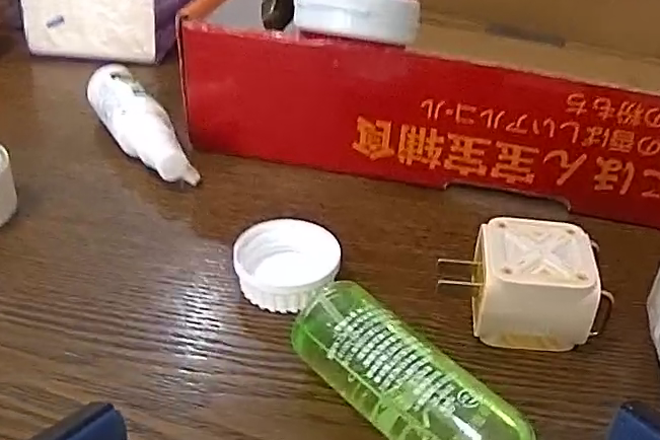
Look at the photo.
- Locate the green spray bottle at (423, 388) first; is the cream plug adapter at (534, 284) on its left or right side in the image?
- Right.
- The white round lid at (355, 10) is the destination. Which way should the cream plug adapter at (534, 284) be pushed: left or right?
- Left.
- Is the white round lid at (355, 10) found to the left or right of the red cardboard box at (504, 145) in this wrist-cam image?
- Left.
- Imagine the robot picked up the green spray bottle at (423, 388) and placed it at the white spray bottle at (140, 122). Would it have moved the object closer to the camera or farther from the camera?
- Farther.
- Does sliding the red cardboard box at (504, 145) across to the green spray bottle at (423, 388) bring it closer to the camera or take it farther from the camera?
- Closer.
- In the camera view, which way is the white spray bottle at (140, 122) from the green spray bottle at (423, 388): left or right?
- Left.
- Toward the white cap at (287, 264): must the red cardboard box at (504, 145) shift left or right in the frame?
- Left.
